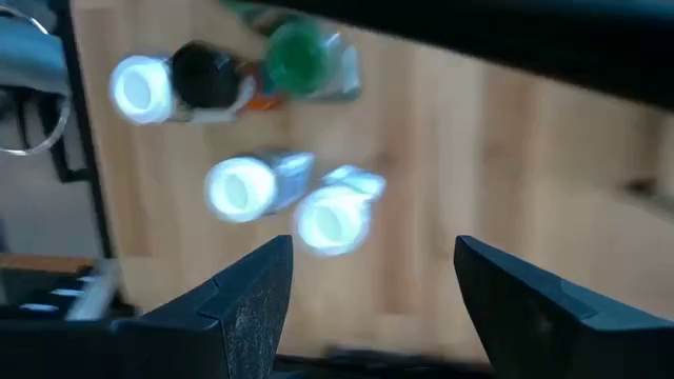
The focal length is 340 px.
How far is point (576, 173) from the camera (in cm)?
29.1
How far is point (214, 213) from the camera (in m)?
0.362
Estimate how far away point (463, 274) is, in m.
0.098
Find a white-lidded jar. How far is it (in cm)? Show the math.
Pixel: (333, 214)
Endpoints: (303, 199), (370, 222)
Size in the image = sqrt((370 - 303)^2 + (222 - 199)^2) = 71 px
Physical size ≈ 4.7 cm
Depth = focal length * physical size / size in the image = 340 * 4.7 / 71 = 22.5 cm
